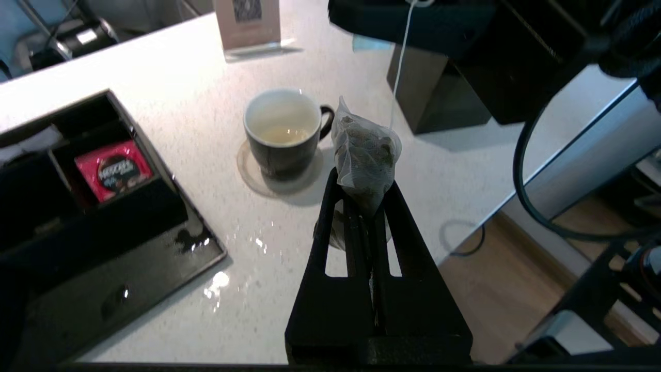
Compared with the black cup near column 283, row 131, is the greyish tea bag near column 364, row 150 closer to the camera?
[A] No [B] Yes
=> B
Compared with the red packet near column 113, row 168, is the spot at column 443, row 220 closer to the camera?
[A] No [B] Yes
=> A
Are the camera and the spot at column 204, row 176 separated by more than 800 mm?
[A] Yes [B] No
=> B
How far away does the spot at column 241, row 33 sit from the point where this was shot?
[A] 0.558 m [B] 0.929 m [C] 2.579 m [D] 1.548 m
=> A
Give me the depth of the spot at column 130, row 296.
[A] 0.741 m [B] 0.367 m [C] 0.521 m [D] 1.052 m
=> B
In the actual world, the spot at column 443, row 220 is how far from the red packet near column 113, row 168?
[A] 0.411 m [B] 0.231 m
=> A
